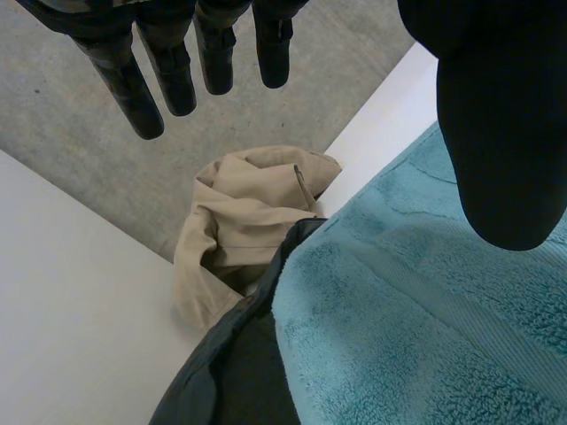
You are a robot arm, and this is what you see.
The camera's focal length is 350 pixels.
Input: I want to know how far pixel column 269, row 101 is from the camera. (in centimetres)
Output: 66.7
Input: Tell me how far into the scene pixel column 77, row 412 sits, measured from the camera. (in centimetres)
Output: 31.8
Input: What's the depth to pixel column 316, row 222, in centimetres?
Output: 37.2
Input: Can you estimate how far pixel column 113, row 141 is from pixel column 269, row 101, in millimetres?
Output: 300
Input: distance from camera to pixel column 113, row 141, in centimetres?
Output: 63.9
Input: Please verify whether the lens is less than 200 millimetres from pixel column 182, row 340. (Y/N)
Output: N.
